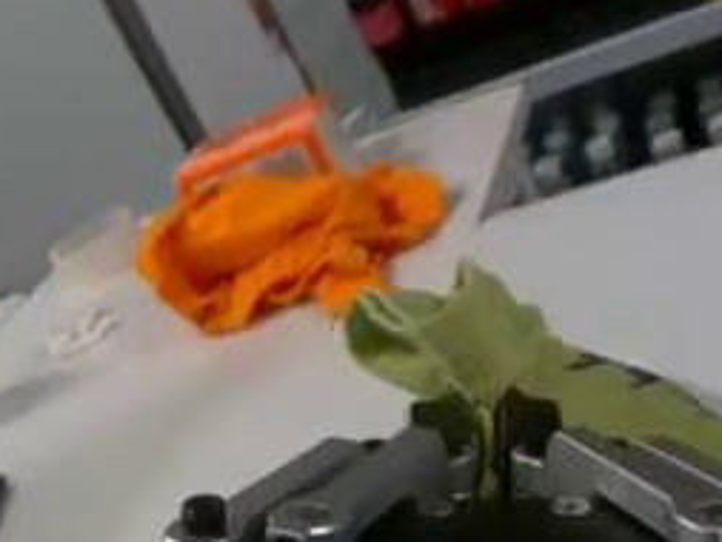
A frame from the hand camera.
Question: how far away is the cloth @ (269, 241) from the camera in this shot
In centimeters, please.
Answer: Around 73.6 centimeters

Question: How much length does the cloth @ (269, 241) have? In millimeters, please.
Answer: Around 240 millimeters

